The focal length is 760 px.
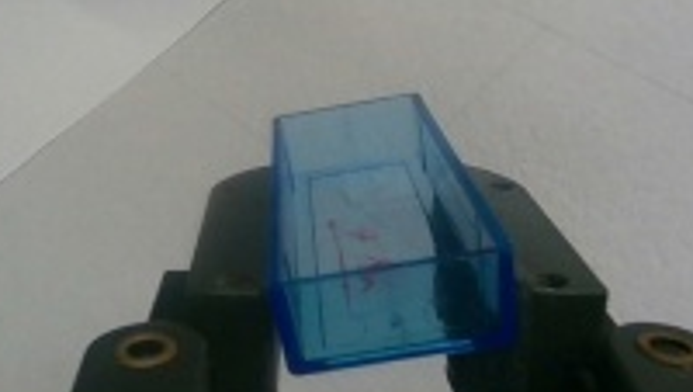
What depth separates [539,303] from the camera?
0.244 ft

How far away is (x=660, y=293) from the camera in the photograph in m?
0.197

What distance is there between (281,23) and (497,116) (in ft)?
0.262

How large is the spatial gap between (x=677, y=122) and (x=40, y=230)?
189mm

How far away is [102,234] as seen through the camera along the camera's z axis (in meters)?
0.213

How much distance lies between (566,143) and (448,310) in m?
0.157

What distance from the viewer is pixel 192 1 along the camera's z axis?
26.4cm

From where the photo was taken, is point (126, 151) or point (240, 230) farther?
point (126, 151)

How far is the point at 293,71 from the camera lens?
24.4 centimetres

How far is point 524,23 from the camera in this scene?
0.820ft

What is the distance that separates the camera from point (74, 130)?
235 millimetres

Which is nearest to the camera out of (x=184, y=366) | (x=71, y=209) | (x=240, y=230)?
(x=184, y=366)

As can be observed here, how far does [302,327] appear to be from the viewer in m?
0.078

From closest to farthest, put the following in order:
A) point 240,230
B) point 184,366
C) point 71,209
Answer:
1. point 184,366
2. point 240,230
3. point 71,209

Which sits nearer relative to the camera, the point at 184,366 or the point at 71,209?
the point at 184,366

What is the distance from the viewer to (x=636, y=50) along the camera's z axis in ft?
0.793

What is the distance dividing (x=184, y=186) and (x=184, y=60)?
0.050m

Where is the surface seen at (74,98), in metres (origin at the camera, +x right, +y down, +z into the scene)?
(-0.090, -0.032, 0.241)

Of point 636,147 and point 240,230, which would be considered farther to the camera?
point 636,147

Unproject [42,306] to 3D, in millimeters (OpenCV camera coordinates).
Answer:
(-83, 31, 202)

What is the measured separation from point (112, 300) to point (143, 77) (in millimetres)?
80

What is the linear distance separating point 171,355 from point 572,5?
0.219m

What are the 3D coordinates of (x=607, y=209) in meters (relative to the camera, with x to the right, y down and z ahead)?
(0.071, 0.004, 0.211)
